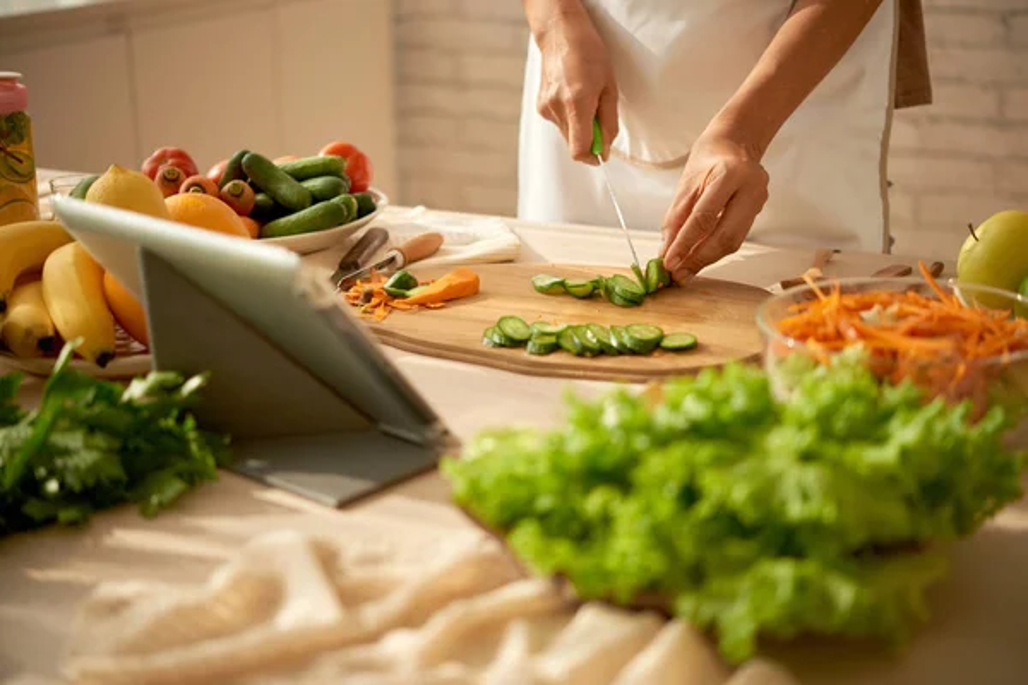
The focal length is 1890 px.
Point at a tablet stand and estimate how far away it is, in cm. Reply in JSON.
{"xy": [269, 399], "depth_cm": 101.6}
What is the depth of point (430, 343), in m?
1.216
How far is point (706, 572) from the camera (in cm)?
82.3
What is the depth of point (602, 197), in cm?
171.5
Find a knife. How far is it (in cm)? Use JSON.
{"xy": [610, 192], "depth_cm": 154.2}
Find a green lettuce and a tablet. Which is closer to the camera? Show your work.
Green lettuce: pixel (751, 497), depth: about 81.2 cm
Tablet: pixel (266, 355), depth: about 100.2 cm
Comparison: 81.2 < 100.2
Closer: green lettuce
